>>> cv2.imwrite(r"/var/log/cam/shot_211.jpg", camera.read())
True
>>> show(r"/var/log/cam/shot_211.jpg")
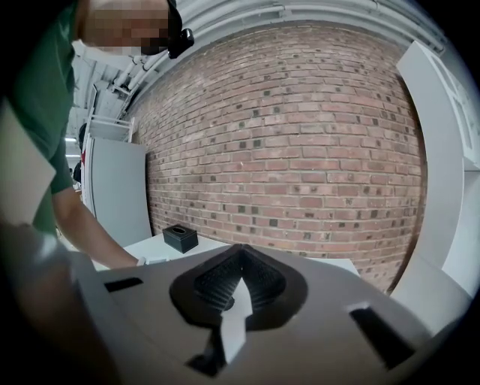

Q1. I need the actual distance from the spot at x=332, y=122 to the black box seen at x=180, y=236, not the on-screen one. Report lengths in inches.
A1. 38.2 inches

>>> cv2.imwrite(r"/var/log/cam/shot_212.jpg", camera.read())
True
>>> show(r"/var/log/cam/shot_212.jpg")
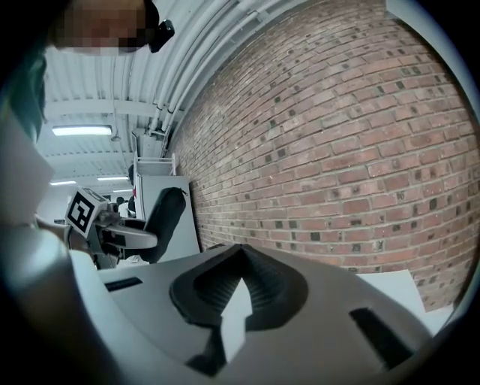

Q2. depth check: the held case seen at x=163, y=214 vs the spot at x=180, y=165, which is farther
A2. the spot at x=180, y=165

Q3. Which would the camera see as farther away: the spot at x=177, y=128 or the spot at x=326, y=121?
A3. the spot at x=177, y=128

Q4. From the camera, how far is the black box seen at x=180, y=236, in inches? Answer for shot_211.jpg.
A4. 21.5 inches

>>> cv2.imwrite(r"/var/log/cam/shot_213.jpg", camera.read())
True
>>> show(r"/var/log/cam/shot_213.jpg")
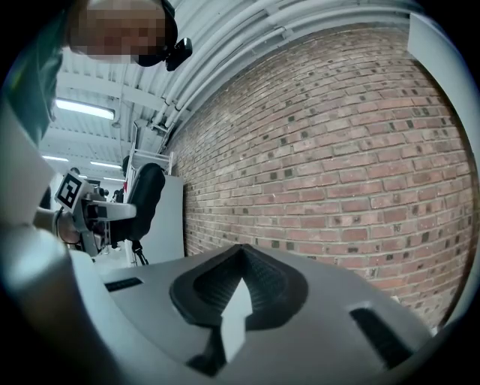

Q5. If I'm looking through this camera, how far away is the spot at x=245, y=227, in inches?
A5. 26.4 inches

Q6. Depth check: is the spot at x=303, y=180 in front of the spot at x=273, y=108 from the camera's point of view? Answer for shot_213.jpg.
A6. yes

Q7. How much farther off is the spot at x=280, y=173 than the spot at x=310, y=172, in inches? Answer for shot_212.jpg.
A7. 4.1 inches

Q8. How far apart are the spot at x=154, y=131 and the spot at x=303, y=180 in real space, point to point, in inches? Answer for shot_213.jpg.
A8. 102.4 inches

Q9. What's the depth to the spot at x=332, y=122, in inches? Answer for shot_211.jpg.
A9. 16.1 inches

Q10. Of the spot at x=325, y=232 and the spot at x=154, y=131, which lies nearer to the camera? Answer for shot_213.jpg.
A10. the spot at x=325, y=232

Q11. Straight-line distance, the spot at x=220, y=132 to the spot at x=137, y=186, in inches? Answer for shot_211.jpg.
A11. 36.8 inches

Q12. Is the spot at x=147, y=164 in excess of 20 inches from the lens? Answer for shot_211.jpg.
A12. yes

